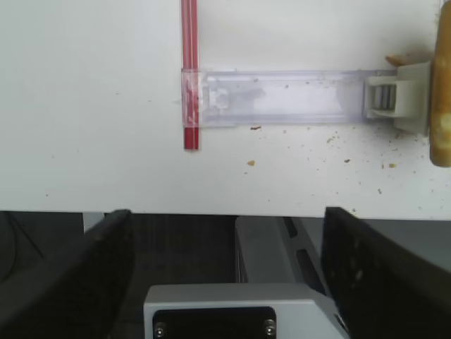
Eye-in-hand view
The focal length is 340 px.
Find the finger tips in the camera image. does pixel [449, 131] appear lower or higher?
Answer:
Higher.
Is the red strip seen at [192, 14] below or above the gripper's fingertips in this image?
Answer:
Above.
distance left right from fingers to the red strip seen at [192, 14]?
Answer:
2 cm left.
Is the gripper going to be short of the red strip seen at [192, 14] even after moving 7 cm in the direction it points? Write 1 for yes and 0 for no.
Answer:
1
